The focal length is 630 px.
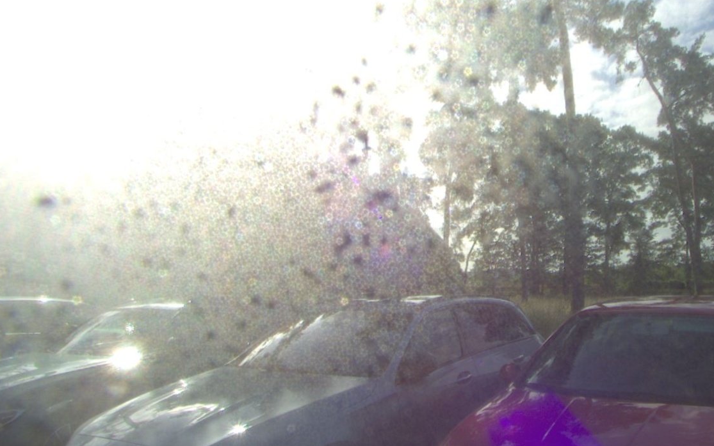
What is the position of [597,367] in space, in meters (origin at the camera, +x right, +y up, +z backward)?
(1.78, -1.02, -4.42)

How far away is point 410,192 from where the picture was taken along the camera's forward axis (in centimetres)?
1478

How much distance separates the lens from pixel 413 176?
1470cm

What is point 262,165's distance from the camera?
88.5 ft

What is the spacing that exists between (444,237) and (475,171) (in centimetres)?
3888

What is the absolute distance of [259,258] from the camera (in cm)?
2934

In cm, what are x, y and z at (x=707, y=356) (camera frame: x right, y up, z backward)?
(279, -101, -464)

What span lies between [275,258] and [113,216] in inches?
345

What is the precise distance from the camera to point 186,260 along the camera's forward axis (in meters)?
67.6

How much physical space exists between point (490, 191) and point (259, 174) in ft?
94.6

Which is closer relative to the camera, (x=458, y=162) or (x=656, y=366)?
(x=656, y=366)

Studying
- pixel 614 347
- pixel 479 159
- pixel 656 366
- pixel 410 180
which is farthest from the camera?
pixel 410 180

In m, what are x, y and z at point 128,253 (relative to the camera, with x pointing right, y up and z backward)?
(-11.81, -1.59, -34.59)

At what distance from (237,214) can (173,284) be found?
140 ft

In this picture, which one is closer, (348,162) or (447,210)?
(348,162)

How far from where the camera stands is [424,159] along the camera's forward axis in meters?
13.1

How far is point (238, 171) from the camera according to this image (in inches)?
427

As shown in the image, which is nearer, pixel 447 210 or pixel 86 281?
pixel 447 210

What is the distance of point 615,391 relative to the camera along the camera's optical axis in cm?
412

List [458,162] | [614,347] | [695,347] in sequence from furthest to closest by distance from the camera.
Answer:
[458,162], [695,347], [614,347]

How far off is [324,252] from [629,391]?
7656 mm

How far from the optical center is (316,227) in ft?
36.3

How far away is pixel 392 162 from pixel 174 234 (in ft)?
86.3
